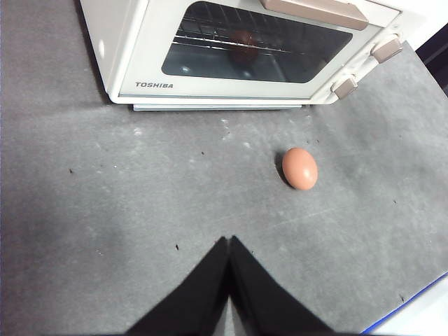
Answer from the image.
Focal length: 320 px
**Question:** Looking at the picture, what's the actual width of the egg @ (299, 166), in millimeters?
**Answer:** Approximately 48 millimetres

